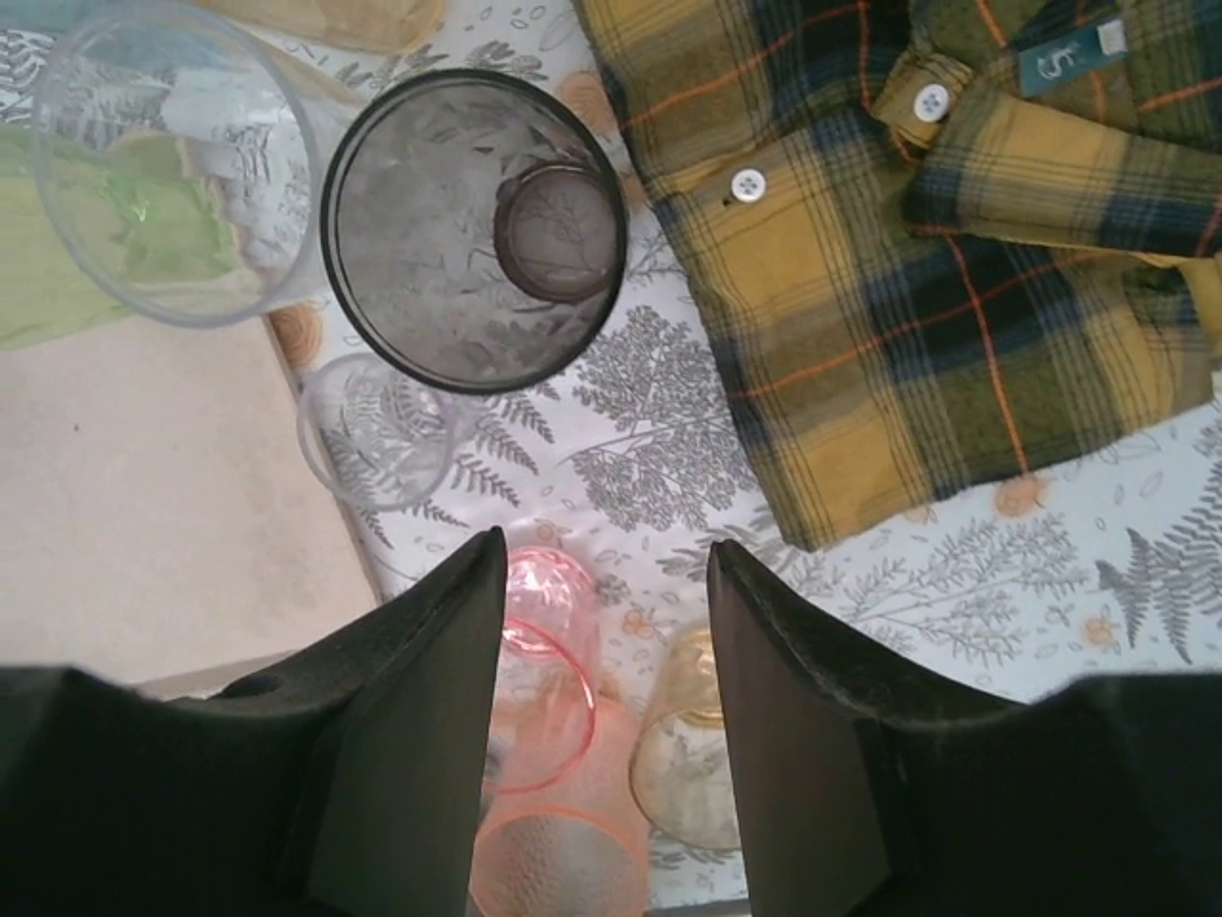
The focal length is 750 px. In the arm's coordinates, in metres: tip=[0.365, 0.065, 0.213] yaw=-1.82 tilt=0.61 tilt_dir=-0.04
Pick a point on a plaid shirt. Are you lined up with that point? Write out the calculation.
Plaid shirt: pixel (917, 249)
Going straight down, the gripper lands at: (677, 378)
Offset right in the image ≈ 0.091 m
Offset up in the image ≈ 0.057 m
Image right, in the arm's axes = (cos(yaw), sin(yaw)) = (cos(-1.82), sin(-1.82)) = (-0.247, -0.969)
Image up, in the arm's axes = (-sin(yaw), cos(yaw)) = (0.969, -0.247)
Move = offset right * image right + offset up * image up = 0.091 * (-0.247, -0.969) + 0.057 * (0.969, -0.247) = (0.033, -0.102) m
Target = tip + move = (0.365, 0.065) + (0.033, -0.102) = (0.398, -0.037) m
Length of the move = sqrt(0.033^2 + (-0.102)^2) = 0.107 m
Lined up (within 0.02 m)? 0.107 >= 0.02, so no
